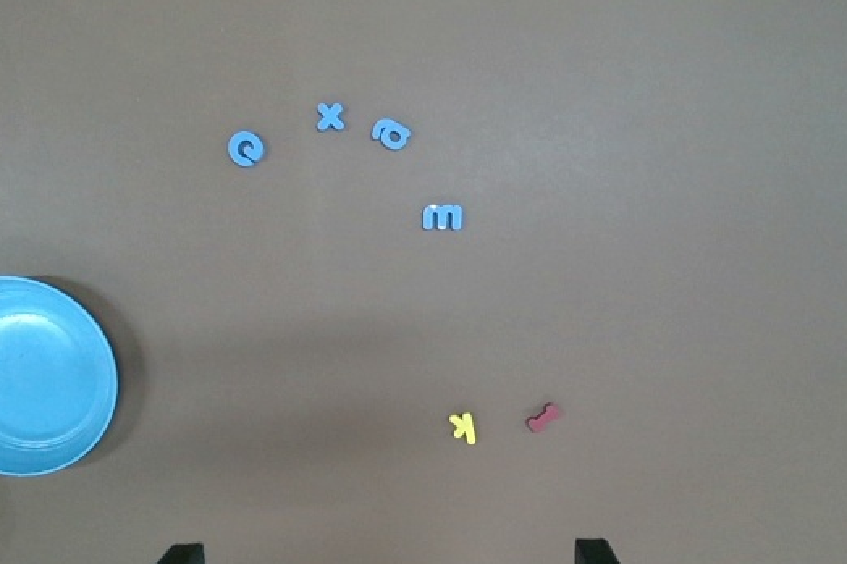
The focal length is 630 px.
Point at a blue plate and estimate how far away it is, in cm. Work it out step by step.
Position in the image: (13, 374)
Edges: (15, 277), (15, 475)
Apparent span = 475 - 277 = 198 px
Physical span: about 19.7 cm
Distance from the camera = focal length * physical span / apparent span = 630 * 19.7 / 198 = 62.7 cm
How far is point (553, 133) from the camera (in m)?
0.599
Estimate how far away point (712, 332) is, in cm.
63.1
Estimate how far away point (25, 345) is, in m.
0.612
